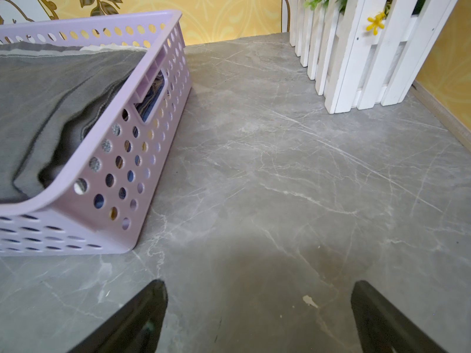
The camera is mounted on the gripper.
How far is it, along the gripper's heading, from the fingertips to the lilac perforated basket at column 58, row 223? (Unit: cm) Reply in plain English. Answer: To be level with the lilac perforated basket at column 58, row 223, the gripper must still advance 2.2 cm.
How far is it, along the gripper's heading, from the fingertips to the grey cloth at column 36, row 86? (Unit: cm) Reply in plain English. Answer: To be level with the grey cloth at column 36, row 86, the gripper must still advance 12.5 cm.
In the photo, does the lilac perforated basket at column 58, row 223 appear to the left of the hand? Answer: yep
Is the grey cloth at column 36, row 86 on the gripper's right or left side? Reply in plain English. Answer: Measured against the claw, the grey cloth at column 36, row 86 lies left.
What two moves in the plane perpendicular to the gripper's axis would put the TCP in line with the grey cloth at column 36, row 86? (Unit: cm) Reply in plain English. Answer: The in-plane displacement from the gripper axis to the grey cloth at column 36, row 86 amounts to 19.3 cm to the left and 7.7 cm up.
